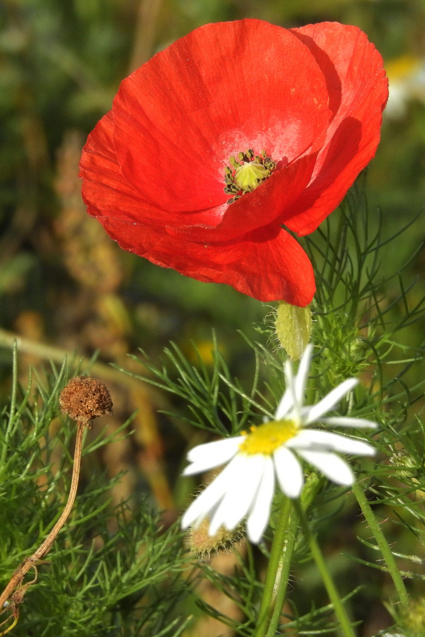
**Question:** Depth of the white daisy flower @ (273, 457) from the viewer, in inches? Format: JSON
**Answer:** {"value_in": 8.0}

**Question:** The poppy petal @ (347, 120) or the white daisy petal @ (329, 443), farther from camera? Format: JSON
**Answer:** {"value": "poppy petal"}

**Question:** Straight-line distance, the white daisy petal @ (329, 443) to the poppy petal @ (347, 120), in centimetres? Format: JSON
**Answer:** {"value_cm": 9.0}

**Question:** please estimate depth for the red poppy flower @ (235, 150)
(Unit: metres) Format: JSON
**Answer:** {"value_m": 0.291}

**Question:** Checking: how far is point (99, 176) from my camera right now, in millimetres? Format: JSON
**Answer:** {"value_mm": 271}

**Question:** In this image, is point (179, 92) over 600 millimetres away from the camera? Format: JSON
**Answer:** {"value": false}

